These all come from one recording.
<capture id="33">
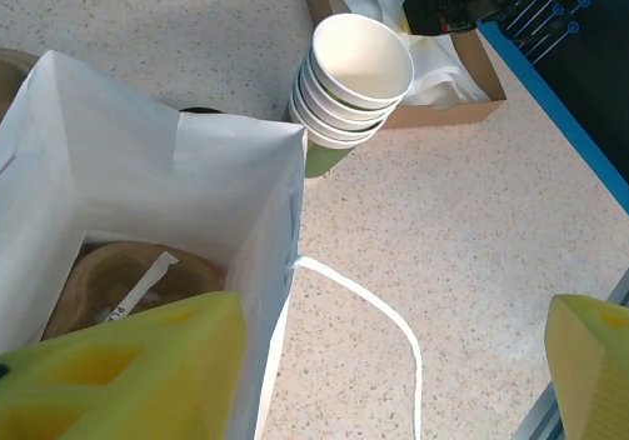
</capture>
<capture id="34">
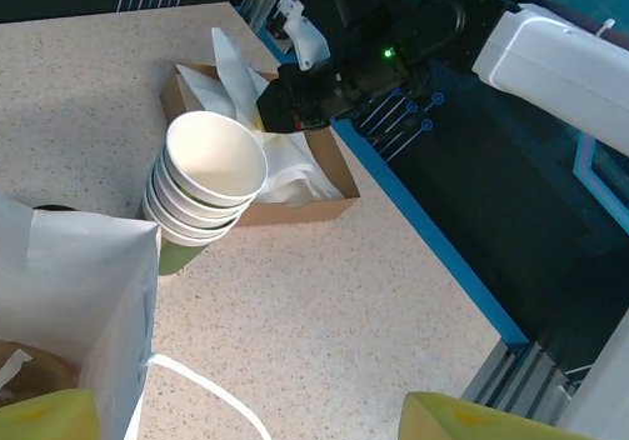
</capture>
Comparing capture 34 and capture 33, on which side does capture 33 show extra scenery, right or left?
left

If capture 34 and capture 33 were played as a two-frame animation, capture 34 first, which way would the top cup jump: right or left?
right

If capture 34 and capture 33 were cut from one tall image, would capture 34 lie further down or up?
up

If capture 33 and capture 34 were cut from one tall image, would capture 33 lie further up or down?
down

